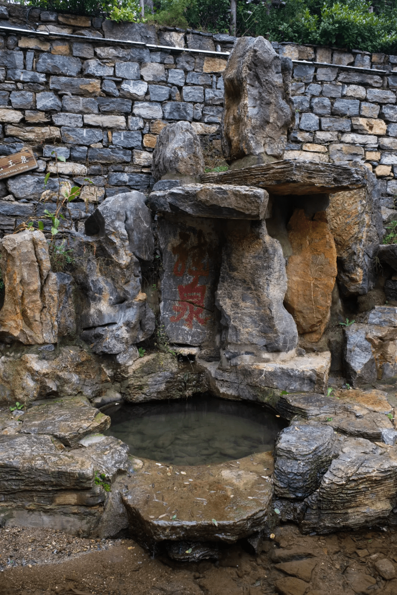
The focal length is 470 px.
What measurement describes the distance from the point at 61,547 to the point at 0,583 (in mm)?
384

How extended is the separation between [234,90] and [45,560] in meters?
4.50

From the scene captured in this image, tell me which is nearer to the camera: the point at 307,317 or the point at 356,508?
the point at 356,508

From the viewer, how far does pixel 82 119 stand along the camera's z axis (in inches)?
269

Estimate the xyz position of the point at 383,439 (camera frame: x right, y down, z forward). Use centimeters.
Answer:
(143, 109, 363)

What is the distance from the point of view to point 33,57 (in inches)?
261

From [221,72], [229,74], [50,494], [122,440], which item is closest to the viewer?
[50,494]

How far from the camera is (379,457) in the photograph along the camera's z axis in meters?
3.35

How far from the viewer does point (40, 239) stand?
13.9ft

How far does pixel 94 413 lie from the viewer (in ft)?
12.5

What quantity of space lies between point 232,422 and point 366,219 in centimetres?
285

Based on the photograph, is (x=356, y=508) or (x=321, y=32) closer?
(x=356, y=508)

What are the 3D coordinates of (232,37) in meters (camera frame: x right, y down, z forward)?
(0.53, -4.01, 7.27)

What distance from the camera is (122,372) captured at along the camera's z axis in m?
4.63

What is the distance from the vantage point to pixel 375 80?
25.9 feet

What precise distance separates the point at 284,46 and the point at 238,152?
3.84 metres

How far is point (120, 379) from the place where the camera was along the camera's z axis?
4.64 metres

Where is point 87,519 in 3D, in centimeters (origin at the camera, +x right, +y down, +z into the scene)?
(-72, 145, 308)

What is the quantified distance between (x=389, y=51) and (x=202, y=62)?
328cm

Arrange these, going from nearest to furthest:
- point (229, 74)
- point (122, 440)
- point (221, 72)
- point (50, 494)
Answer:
point (50, 494), point (122, 440), point (229, 74), point (221, 72)

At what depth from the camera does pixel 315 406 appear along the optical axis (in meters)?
4.08

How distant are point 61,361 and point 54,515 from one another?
1.47m

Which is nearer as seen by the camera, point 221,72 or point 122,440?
point 122,440
